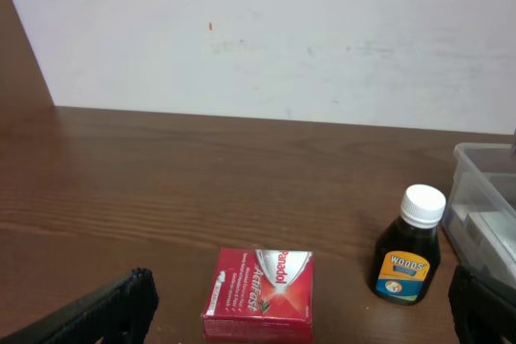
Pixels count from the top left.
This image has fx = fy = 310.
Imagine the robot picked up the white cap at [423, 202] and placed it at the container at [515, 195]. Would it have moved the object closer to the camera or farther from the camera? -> farther
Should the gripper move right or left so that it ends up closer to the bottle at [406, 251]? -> right
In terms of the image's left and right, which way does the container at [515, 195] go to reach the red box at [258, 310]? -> left
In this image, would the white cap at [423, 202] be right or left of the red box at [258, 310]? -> right
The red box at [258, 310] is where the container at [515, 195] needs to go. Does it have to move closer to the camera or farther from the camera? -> closer
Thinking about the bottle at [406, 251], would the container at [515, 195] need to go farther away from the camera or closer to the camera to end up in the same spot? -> closer
